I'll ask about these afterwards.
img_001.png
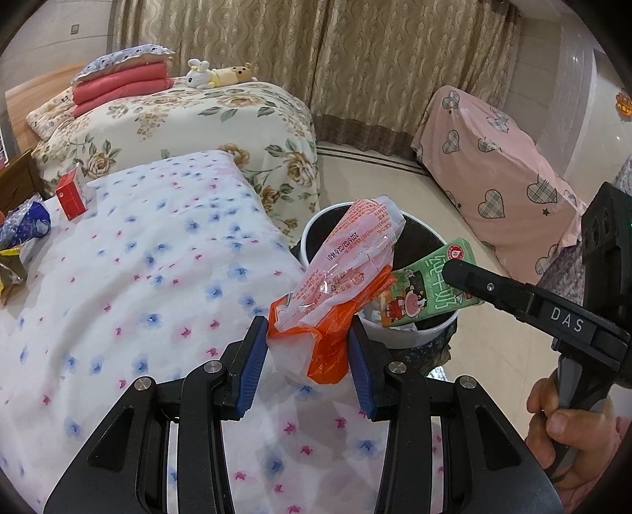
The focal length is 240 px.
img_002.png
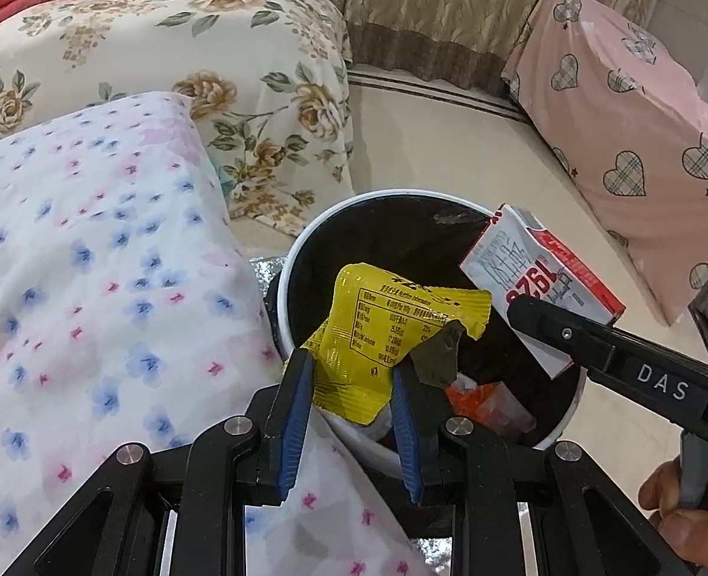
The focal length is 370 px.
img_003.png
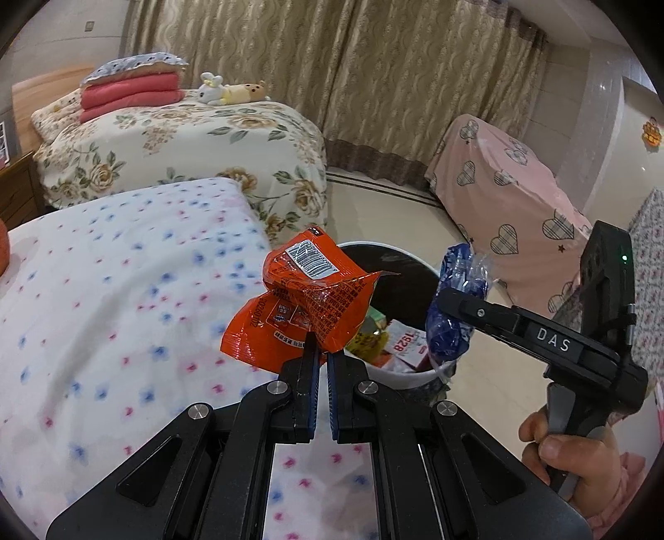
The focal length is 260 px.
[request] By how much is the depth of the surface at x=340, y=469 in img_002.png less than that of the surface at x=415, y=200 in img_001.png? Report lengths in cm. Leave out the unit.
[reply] 128.3
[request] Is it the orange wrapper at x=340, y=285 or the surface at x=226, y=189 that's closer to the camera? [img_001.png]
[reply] orange wrapper at x=340, y=285
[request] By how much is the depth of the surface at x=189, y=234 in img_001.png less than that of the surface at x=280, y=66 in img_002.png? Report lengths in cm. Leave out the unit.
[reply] 43.1
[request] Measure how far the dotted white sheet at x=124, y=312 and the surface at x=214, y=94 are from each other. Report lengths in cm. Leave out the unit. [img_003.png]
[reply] 122.3
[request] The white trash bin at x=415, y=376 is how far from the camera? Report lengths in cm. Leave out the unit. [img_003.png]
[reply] 20.6
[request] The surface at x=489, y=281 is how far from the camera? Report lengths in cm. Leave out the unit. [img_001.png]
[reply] 11.5
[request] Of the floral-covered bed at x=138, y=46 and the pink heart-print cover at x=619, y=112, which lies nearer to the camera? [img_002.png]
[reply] floral-covered bed
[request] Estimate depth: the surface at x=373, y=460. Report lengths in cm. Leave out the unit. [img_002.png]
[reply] 15.3
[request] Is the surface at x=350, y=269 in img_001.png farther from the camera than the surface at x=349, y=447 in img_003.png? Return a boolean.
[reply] false
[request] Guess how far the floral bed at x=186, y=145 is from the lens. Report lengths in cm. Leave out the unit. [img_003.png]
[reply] 72.2
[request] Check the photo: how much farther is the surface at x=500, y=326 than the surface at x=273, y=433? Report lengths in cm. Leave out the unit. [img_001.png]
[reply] 71.4
